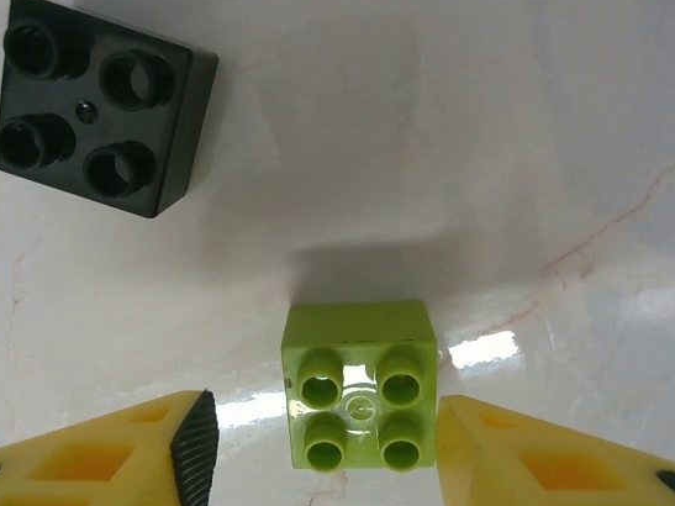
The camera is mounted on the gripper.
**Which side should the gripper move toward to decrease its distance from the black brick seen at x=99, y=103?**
left

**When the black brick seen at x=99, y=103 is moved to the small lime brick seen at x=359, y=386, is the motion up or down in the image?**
down

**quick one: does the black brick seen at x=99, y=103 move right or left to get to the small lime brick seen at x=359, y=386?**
right

